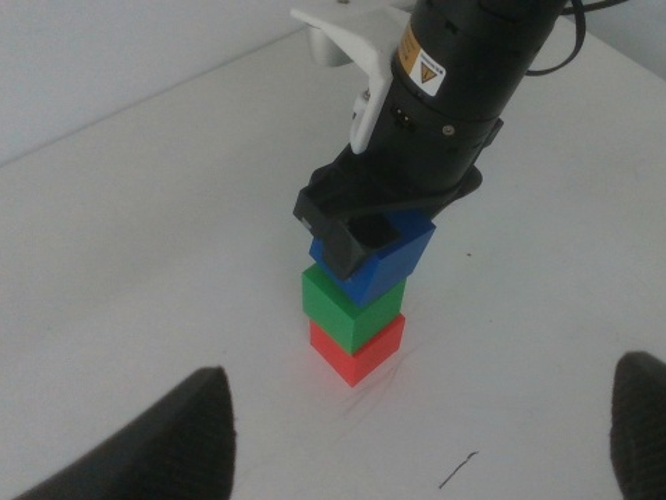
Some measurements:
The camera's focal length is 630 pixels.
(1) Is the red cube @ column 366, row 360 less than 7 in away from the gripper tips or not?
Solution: no
